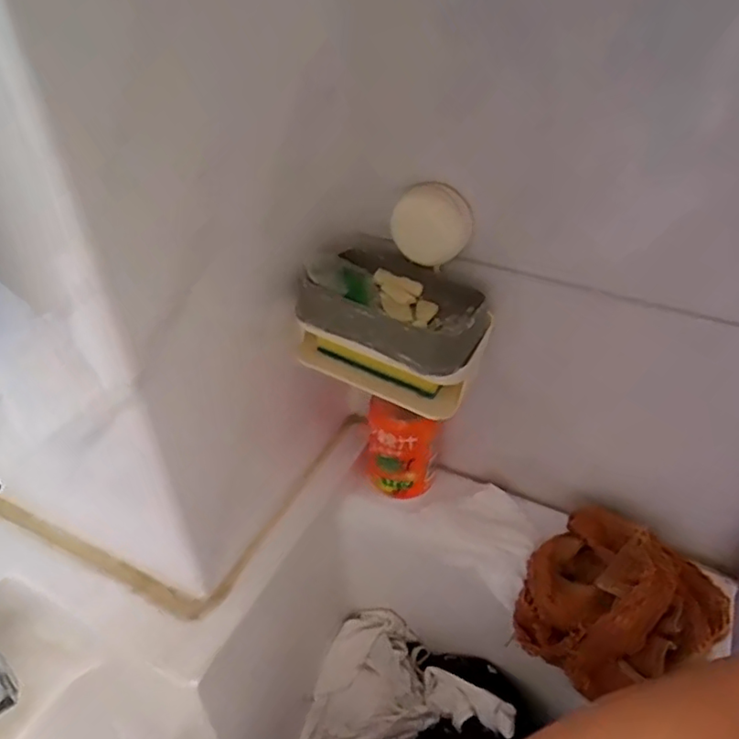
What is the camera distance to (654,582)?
17.11 inches

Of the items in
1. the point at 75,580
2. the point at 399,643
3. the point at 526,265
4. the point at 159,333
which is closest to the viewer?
the point at 159,333

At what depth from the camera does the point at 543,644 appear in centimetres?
46.8

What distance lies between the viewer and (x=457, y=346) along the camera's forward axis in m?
0.384

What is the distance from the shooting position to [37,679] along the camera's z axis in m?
0.450

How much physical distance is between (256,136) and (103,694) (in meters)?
0.443

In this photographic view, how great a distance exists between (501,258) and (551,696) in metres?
0.395

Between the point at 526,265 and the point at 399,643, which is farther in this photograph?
the point at 399,643

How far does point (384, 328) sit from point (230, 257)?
16.8cm

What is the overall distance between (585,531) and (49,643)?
1.392ft

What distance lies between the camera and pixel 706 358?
408mm

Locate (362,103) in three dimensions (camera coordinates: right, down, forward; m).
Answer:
(-0.005, -0.189, 0.431)

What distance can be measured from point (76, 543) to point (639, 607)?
0.438m

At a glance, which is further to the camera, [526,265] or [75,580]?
[75,580]

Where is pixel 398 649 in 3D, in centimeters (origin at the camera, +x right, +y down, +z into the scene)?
(2.7, 26.3, 56.7)

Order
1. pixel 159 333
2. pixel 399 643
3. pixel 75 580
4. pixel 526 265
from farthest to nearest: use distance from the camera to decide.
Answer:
1. pixel 399 643
2. pixel 75 580
3. pixel 526 265
4. pixel 159 333

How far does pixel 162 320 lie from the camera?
336mm

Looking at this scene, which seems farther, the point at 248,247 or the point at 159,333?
the point at 248,247

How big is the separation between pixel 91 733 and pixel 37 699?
54 millimetres

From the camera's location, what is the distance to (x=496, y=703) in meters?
0.504

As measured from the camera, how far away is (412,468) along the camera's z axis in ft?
1.714

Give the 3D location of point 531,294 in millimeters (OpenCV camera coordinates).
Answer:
(118, -54, 438)

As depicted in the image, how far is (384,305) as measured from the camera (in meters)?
0.435
